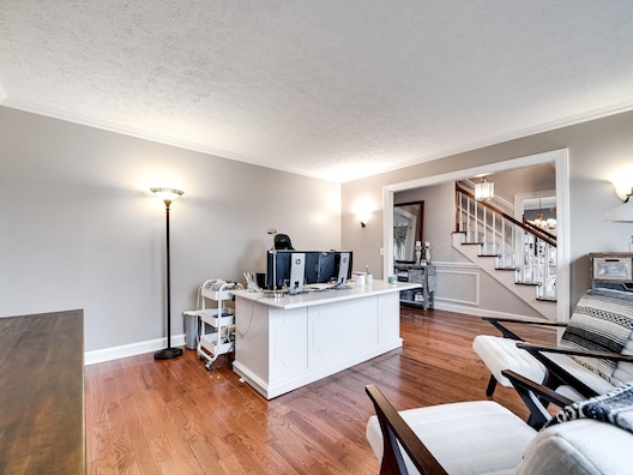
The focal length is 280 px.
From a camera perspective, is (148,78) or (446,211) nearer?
(148,78)

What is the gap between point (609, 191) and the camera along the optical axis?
2702mm

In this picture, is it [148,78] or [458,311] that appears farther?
[458,311]

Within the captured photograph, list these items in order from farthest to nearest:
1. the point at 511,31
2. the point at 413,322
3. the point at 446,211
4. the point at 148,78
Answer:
the point at 446,211 > the point at 413,322 > the point at 148,78 > the point at 511,31

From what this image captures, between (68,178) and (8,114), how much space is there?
2.09 feet

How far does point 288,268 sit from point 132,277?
1791mm

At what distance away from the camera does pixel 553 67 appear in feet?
6.90

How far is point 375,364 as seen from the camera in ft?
9.36

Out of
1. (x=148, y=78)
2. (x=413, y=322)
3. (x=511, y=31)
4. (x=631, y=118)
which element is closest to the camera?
(x=511, y=31)

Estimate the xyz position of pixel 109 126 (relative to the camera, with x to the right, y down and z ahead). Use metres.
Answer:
(-2.16, -1.15, 2.90)

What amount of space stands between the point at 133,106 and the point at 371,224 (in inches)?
140

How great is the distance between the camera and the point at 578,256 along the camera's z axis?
9.36ft

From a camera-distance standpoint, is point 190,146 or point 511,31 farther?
point 190,146

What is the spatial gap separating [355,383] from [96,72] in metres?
3.23

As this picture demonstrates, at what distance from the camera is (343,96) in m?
2.46

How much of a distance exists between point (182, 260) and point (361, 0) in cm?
302

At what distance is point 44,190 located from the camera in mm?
2583

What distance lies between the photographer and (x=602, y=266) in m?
2.56

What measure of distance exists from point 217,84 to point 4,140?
78.0 inches

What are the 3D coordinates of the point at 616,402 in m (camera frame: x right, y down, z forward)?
(0.63, 0.35, 0.59)

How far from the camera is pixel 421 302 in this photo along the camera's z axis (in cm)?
543

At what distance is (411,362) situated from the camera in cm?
289

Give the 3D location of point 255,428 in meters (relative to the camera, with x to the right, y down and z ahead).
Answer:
(-0.40, 1.27, 1.81)
